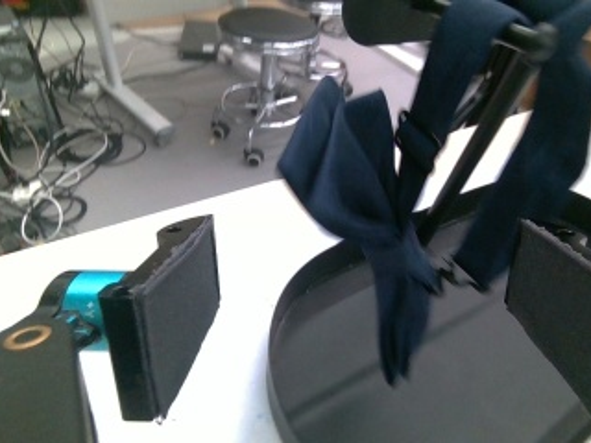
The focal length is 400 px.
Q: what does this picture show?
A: a dark blue piece of fabric with straps hangs from a black stand over a black tray on a white table, with gripper fingers at the edges of the view.
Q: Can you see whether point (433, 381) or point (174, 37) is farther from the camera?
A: point (174, 37)
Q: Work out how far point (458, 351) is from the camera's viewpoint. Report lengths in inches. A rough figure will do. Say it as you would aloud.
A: nine inches
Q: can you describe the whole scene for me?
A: a navy fabric item with straps is draped over a black stand that rises from a rimmed black base on a white table. dark gripper pads show on the left and right, with a shiny teal part behind the left one. in the background there's a grey floor with wheeled stools and a tangle of cables.
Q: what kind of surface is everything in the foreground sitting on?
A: a white tabletop
